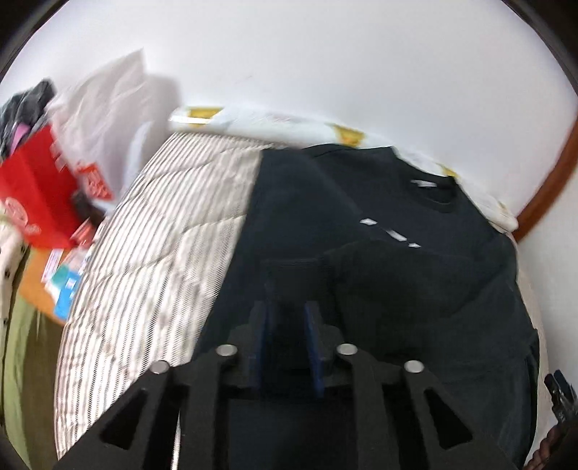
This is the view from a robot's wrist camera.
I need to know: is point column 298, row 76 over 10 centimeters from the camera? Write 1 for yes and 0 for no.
1
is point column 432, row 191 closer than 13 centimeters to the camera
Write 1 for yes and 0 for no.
0
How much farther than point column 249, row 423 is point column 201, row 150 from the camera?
18.1 centimeters
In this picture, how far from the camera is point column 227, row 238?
21.0 centimeters
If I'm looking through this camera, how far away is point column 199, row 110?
29.6 centimeters
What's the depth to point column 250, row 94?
30.6 centimeters
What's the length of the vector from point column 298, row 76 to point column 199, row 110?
17.1 centimeters
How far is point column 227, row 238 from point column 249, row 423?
16.3 centimeters
